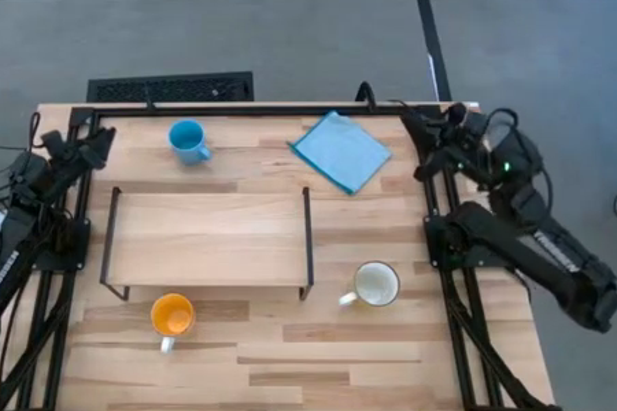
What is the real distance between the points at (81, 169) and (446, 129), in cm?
72.5
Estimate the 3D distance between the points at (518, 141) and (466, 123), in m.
0.083
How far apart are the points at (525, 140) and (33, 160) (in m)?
0.861
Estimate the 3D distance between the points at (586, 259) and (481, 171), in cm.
22.1
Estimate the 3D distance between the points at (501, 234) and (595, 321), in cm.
20.7
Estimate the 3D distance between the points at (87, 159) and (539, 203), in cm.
83.5
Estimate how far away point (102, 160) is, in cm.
86.9
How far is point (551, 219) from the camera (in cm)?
75.8
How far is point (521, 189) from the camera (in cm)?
76.2
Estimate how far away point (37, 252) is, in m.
0.909
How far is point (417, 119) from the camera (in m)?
0.811
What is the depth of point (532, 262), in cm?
84.1
